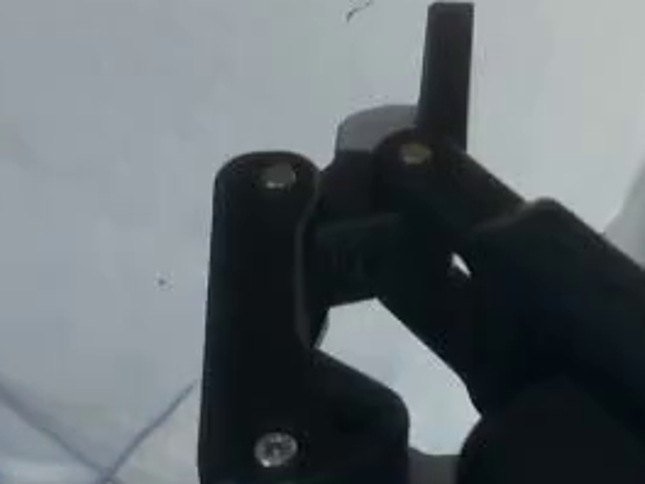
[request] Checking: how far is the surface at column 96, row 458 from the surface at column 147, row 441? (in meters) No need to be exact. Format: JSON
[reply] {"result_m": 0.04}
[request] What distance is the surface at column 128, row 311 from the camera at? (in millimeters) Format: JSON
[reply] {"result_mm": 818}
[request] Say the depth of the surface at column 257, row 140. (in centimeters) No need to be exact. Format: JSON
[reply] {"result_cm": 72}
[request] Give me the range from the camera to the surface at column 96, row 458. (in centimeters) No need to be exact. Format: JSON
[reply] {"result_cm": 91}
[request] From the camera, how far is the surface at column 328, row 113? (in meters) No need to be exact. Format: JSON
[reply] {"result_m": 0.70}
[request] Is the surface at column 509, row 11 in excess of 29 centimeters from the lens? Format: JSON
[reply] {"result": true}
